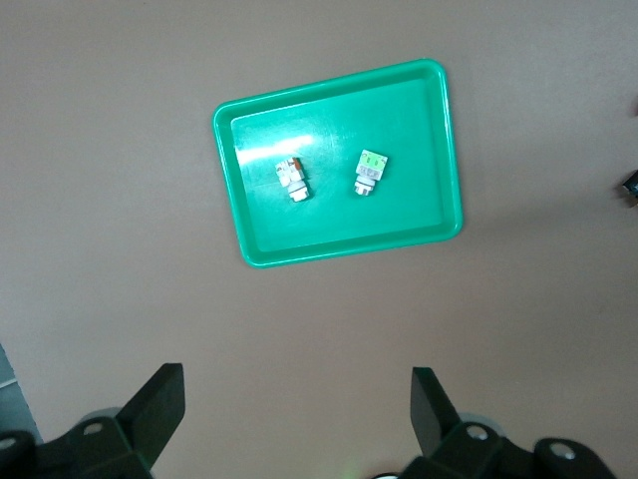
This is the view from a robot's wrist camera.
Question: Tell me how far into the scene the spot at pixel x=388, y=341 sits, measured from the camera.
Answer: 0.639 m

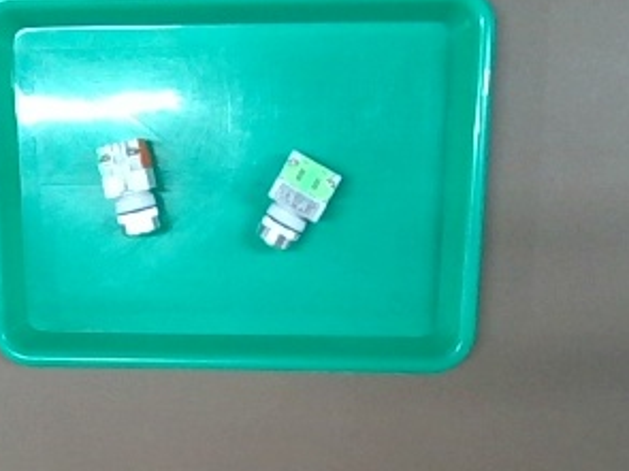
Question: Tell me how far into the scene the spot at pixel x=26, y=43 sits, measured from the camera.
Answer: 0.568 m

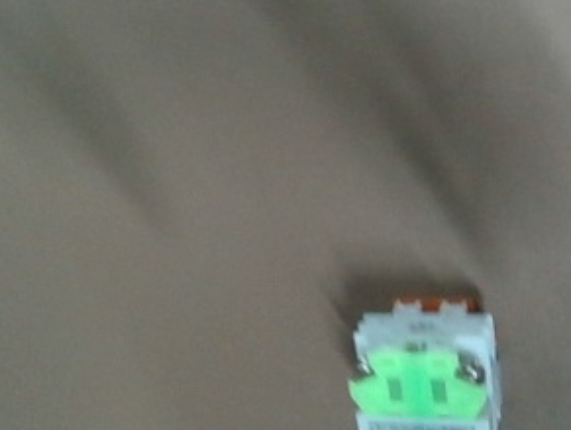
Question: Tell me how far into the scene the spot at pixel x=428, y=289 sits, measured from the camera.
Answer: 0.218 m

